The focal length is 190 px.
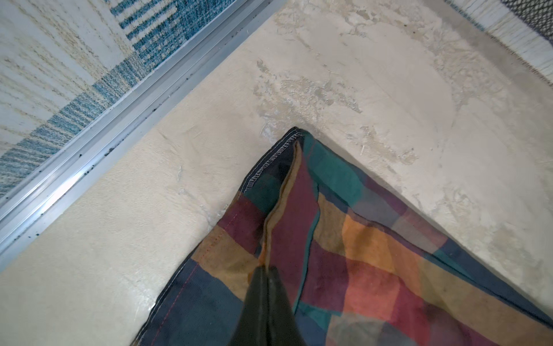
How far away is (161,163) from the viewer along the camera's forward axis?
0.642 ft

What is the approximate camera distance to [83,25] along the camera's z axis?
0.571ft

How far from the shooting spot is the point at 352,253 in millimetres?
190

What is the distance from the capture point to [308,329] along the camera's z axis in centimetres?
17.5

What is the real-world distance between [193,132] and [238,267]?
133mm

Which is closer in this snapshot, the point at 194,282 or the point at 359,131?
the point at 194,282

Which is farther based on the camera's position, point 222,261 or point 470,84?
point 470,84

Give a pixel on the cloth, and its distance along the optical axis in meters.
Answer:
(374, 254), 0.191 meters

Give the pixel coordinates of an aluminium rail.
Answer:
(90,143)

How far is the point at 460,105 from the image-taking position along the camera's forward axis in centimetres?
25.0

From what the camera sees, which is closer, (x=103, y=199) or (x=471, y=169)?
(x=103, y=199)

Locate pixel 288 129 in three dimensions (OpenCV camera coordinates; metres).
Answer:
(0.026, -0.040, 0.218)

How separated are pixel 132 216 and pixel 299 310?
17.6 centimetres

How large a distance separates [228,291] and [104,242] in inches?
4.72

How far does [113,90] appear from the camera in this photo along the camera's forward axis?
0.240m

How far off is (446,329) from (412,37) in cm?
32.4

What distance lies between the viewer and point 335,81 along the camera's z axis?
23.7 cm

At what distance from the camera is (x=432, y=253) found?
0.202 m

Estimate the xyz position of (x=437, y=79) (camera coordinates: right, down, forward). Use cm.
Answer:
(22.7, -10.8, 25.4)
